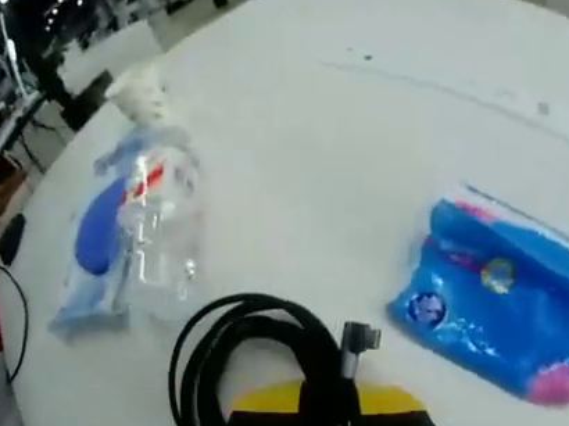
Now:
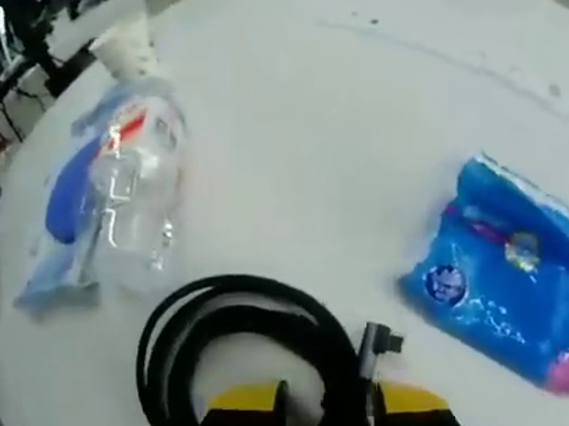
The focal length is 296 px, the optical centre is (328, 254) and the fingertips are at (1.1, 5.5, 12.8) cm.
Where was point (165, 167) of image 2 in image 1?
[185, 210]
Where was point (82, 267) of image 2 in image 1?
[114, 297]
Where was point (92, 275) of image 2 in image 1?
[123, 304]
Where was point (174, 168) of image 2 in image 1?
[192, 211]
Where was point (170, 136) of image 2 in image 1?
[187, 183]
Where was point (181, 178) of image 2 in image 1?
[198, 219]
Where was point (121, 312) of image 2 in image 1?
[151, 338]
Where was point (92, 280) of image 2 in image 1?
[123, 309]
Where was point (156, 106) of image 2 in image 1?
[173, 156]
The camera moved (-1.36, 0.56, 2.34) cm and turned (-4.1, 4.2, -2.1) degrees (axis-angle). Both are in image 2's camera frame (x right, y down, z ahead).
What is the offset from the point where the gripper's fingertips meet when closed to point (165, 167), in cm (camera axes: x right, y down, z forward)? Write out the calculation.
In image 1: (185, 210)
Lens distortion: too large to triangulate
Estimated depth: about 14.4 cm
Right of the camera: about -9.3 cm
Down from the camera: about -5.0 cm
From the fingertips = (right, down, depth) - fingertips = (-9.3, -5.0, 14.4) - (1.1, 5.5, 12.8) = (-10.4, -10.5, 1.6) cm
Would closing now pinch that exact spot? no
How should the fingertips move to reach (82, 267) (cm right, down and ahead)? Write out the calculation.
In image 1: (114, 297)
Lens distortion: too large to triangulate
Estimated depth: about 13.7 cm
Right of the camera: about -15.5 cm
Down from the camera: about 0.8 cm
From the fingertips = (right, down, depth) - fingertips = (-15.5, 0.8, 13.7) - (1.1, 5.5, 12.8) = (-16.6, -4.7, 0.9) cm
Would closing now pinch that exact spot? no
